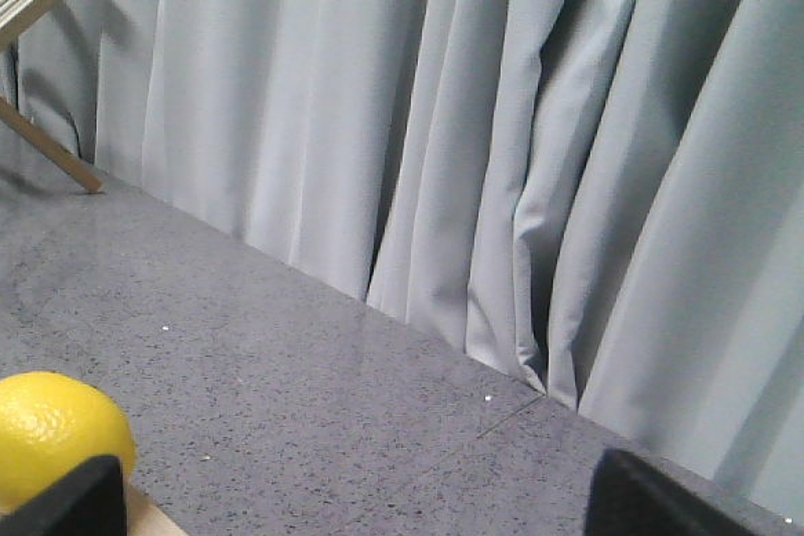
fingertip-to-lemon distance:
22.7cm
